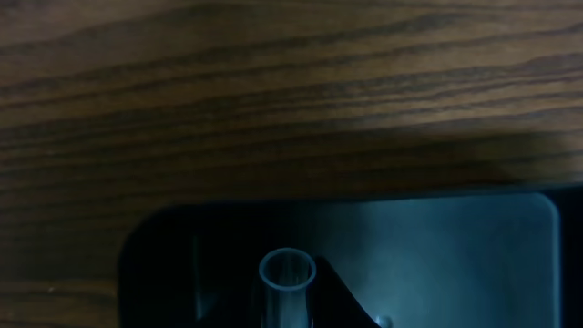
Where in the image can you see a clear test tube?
(287, 271)

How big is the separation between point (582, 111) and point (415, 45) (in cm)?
8.8

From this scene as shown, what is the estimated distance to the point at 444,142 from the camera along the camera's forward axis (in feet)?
0.445

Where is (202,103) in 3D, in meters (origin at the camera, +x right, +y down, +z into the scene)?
(-0.037, -0.028, 0.133)

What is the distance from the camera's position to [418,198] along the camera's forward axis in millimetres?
135

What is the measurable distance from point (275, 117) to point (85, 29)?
9.6cm

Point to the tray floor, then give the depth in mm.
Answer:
(437, 255), 135 mm

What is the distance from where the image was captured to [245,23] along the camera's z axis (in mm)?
135

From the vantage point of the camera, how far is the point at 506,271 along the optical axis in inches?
5.33

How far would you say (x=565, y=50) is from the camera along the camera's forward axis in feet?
0.462

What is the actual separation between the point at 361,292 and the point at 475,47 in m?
0.127

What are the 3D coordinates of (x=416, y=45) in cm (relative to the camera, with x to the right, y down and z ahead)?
(6.2, -5.6, 13.7)

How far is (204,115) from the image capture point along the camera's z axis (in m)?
0.133

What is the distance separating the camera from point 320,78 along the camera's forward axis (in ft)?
0.441

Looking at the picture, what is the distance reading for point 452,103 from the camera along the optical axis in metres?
0.136

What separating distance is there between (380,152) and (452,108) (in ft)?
0.131
